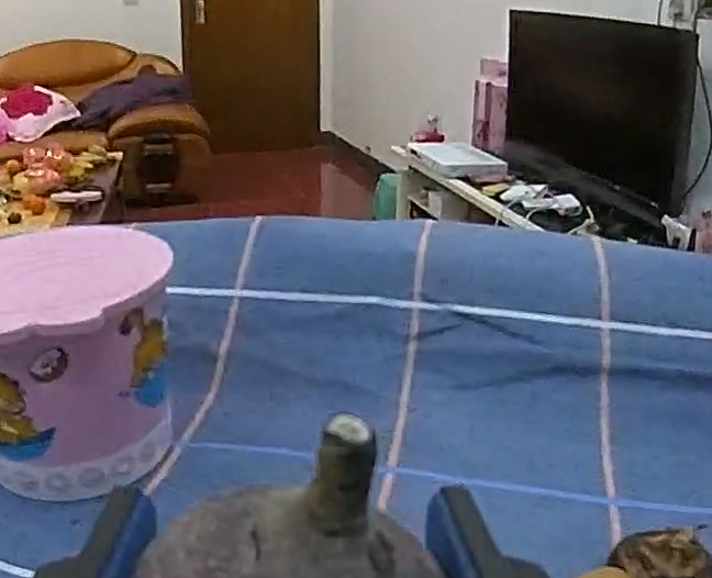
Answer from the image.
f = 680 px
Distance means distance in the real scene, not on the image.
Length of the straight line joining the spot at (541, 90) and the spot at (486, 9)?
2.4 ft.
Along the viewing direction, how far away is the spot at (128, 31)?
12.3 ft.
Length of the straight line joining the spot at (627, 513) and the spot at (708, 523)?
0.1 ft.
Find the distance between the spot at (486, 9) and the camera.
7.9 ft.
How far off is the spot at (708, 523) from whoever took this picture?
0.8 ft.
